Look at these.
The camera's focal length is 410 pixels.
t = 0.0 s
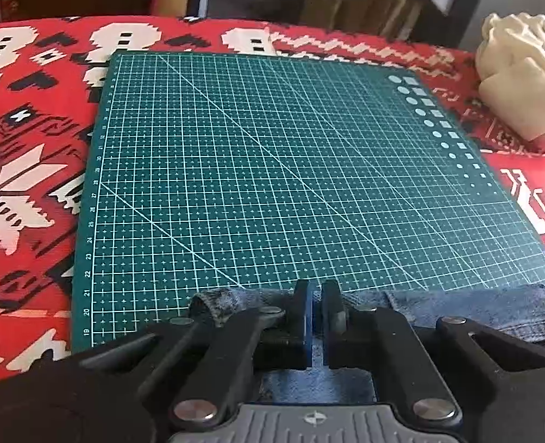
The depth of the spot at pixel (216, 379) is 7.2cm.
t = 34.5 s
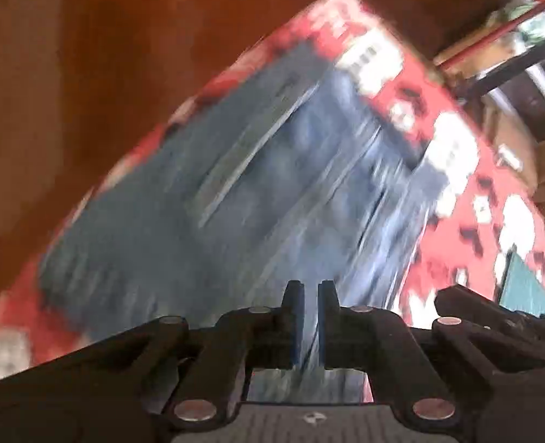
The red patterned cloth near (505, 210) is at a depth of 40.6cm.
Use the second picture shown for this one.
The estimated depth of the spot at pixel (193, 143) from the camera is 22.4cm.
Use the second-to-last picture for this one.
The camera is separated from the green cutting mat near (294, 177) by 25.1cm.
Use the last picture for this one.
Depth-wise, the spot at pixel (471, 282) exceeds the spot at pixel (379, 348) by 26.2cm.
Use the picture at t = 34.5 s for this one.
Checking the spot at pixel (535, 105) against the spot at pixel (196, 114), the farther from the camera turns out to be the spot at pixel (535, 105).
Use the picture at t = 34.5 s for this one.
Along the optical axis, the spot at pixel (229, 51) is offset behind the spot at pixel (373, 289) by 69.3cm.
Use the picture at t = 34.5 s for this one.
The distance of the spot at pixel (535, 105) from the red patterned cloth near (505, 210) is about 132.7cm.
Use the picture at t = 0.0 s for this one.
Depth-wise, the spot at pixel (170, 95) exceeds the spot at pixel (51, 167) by 6.4cm.
